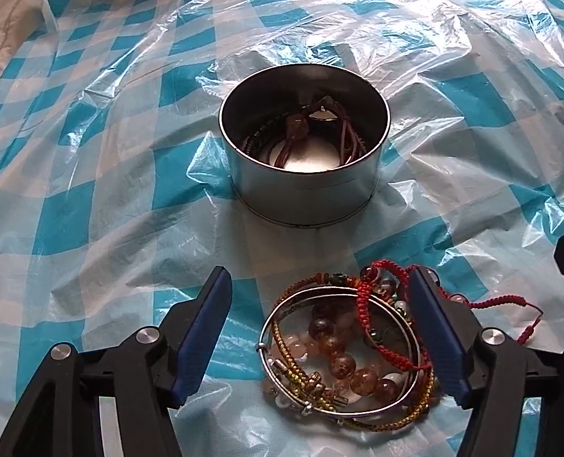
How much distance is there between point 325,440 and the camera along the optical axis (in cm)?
10.9

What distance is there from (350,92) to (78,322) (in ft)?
0.730

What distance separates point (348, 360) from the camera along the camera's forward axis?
0.125 m

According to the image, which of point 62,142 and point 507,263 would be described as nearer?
point 507,263

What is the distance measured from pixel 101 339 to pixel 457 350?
0.166 metres

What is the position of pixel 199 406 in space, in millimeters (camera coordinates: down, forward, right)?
(71, 111, -34)

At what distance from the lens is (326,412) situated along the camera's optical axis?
0.108 metres

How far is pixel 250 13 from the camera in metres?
0.346

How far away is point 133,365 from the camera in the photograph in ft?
0.228

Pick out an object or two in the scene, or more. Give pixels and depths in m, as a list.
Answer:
- crinkled blue-and-white checked plastic sheet (58,215): 0.202 m
- round silver metal tin (304,158): 0.205 m

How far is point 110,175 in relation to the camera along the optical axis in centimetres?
21.1

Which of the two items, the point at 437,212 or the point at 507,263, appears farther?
the point at 437,212

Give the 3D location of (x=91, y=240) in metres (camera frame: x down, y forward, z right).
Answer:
(0.011, 0.188, -0.127)

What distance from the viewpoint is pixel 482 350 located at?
0.221 ft

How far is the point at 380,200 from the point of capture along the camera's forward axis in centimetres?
18.4

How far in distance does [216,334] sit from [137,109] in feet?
0.726

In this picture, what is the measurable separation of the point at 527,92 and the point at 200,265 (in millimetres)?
282

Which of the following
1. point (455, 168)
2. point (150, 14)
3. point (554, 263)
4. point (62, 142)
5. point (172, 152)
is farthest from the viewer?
point (150, 14)
